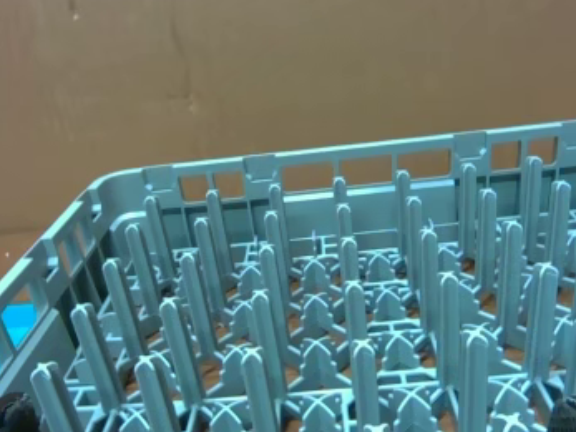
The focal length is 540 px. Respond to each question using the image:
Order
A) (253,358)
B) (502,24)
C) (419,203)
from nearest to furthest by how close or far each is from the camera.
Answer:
(253,358)
(419,203)
(502,24)

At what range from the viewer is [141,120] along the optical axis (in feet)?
1.988

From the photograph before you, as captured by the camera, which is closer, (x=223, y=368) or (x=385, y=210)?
(x=223, y=368)

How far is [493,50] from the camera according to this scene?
0.561m

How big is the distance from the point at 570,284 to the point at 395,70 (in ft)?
0.926

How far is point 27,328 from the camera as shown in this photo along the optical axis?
0.463 m

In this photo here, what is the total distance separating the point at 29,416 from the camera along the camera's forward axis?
9.2 centimetres

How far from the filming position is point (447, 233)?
0.488 meters

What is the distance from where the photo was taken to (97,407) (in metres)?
0.342

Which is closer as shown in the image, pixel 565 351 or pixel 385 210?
pixel 565 351

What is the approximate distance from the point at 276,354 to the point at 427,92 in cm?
37.4

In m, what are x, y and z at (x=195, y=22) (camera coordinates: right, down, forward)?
(-0.096, -0.200, 0.560)

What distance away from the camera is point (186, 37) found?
0.567 metres

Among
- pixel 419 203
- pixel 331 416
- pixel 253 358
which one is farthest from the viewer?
pixel 419 203

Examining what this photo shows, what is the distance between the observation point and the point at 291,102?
591mm

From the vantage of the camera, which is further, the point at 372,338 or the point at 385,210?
the point at 385,210

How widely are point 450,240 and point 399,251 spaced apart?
5.3cm

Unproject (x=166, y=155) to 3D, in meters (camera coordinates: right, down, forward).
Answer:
(-0.139, -0.069, 0.622)

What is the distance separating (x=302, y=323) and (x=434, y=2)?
35.6 cm

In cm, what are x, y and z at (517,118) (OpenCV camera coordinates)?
(25.2, -10.7, 58.9)

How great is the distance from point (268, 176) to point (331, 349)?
7.29 inches

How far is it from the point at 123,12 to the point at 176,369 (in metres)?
0.395

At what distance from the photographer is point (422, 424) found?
299 millimetres
